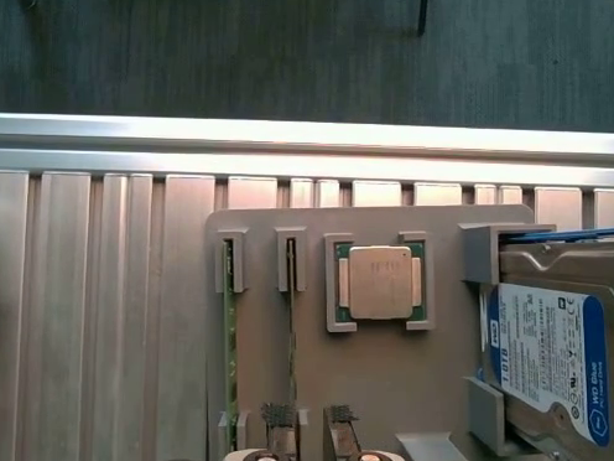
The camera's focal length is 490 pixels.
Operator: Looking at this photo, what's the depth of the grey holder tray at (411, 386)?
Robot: 30.5 cm
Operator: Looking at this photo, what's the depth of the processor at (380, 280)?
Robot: 29.3 cm
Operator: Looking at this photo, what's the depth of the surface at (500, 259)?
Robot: 27.4 cm
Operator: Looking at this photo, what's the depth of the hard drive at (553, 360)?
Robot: 22.5 cm
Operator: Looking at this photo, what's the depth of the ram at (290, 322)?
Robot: 29.6 cm
